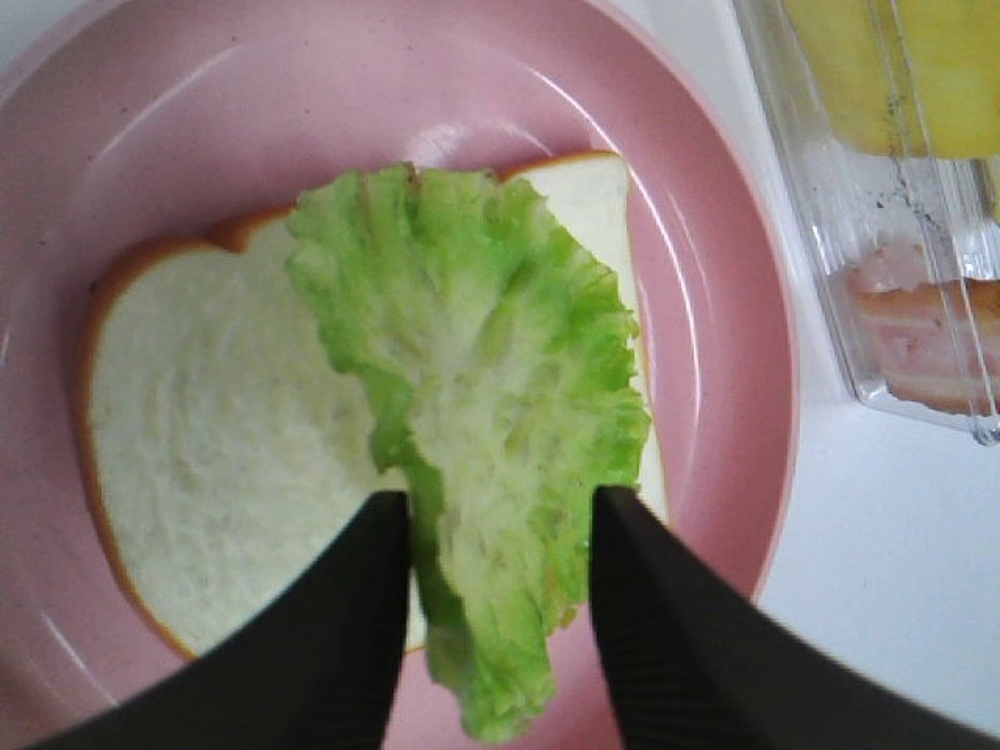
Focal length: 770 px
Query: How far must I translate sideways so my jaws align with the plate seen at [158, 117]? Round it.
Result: Roughly 7 centimeters left.
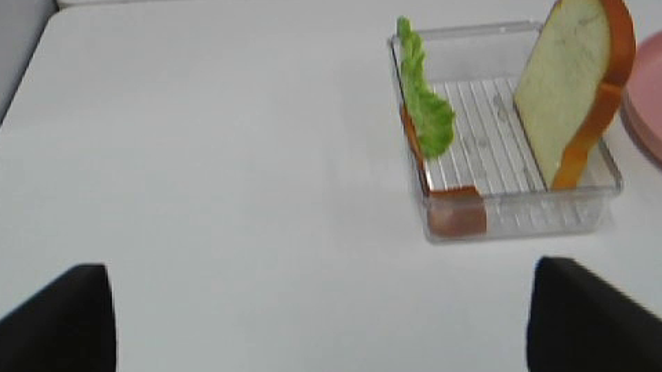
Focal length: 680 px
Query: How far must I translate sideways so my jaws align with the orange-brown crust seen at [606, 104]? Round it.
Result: Roughly 19 centimeters right.
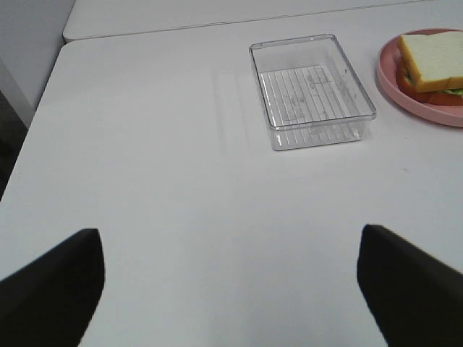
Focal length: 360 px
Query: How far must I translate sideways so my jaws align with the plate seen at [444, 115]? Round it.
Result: Roughly 28 centimeters right.
